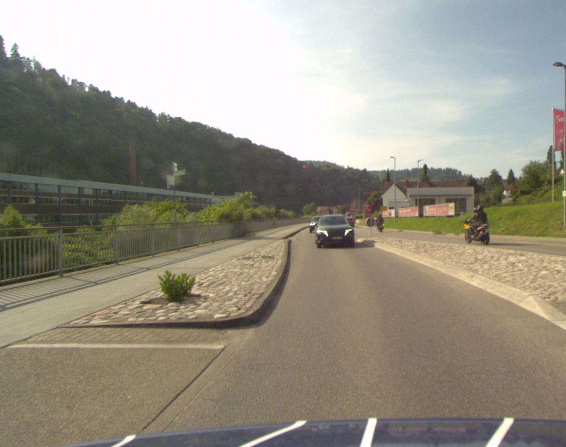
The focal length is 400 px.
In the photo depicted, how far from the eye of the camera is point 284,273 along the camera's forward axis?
11681 mm

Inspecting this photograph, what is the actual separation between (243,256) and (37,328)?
401 inches

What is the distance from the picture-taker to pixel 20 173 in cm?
8364

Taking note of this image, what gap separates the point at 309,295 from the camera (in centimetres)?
873

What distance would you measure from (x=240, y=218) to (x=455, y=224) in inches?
613

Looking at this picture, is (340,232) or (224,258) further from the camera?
(340,232)

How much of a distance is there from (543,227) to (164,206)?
74.9 metres

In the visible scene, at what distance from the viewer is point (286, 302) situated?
8.21m

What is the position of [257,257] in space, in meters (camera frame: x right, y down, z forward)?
(-0.76, 1.29, 16.16)

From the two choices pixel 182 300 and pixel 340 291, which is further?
pixel 340 291

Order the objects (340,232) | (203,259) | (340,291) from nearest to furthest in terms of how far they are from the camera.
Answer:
(340,291), (203,259), (340,232)

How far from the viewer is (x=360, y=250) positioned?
18.4 metres

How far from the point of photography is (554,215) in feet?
62.0

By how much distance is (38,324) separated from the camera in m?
7.17

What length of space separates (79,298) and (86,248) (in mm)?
3460

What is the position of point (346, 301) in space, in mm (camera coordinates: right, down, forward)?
(1300, 1522, 7781)

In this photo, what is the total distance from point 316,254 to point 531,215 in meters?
13.3

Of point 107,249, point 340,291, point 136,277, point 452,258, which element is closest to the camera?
point 340,291

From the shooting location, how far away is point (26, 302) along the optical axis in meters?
8.92

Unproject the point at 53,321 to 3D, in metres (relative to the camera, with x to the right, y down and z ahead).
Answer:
(-3.45, 1.54, 7.38)

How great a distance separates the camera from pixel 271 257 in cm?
1601

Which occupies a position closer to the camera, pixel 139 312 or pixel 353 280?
pixel 139 312

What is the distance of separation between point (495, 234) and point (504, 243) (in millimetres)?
2124
